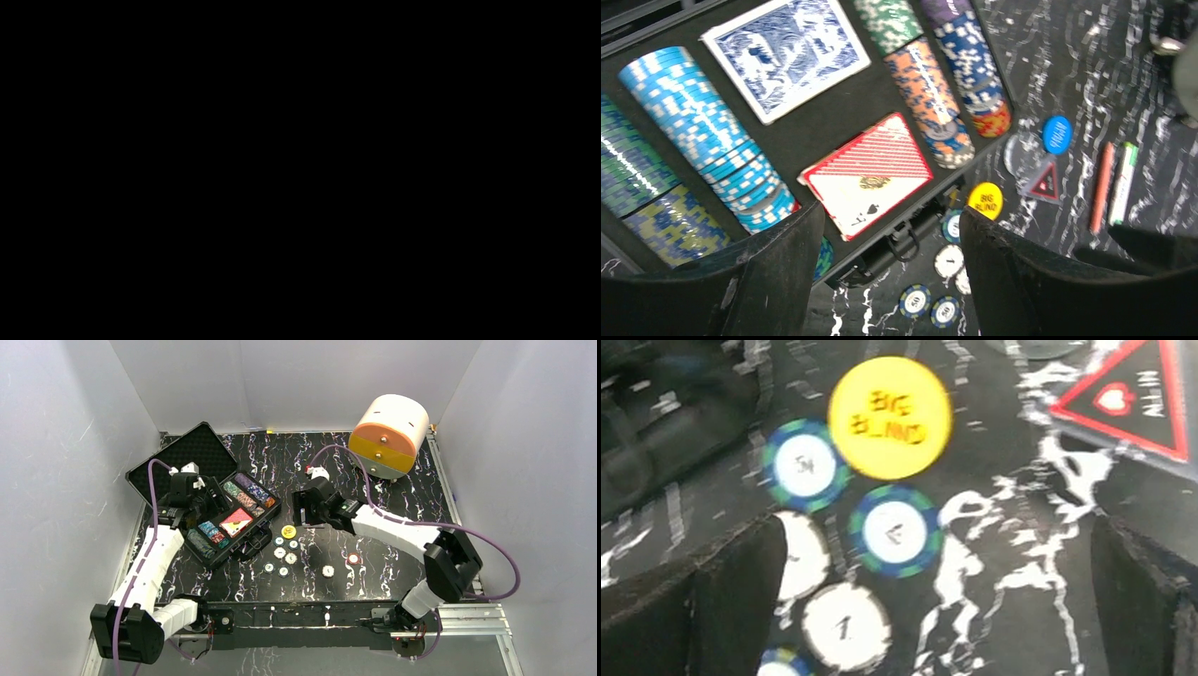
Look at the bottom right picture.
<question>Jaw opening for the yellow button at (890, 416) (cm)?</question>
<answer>Approximately 5.2 centimeters</answer>
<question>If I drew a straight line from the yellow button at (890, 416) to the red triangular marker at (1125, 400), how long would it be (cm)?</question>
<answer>Approximately 9.5 centimeters</answer>
